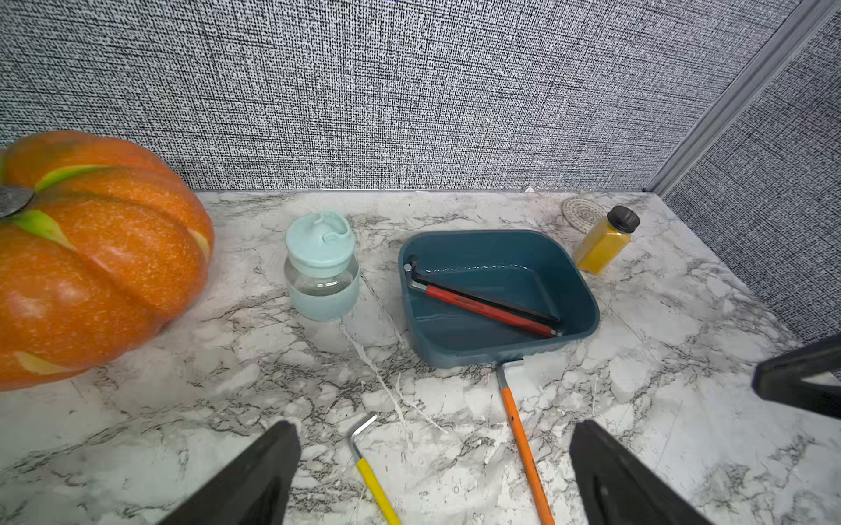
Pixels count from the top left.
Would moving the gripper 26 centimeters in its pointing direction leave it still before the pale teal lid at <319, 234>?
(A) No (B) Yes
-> A
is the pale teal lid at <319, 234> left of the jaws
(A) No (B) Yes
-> B
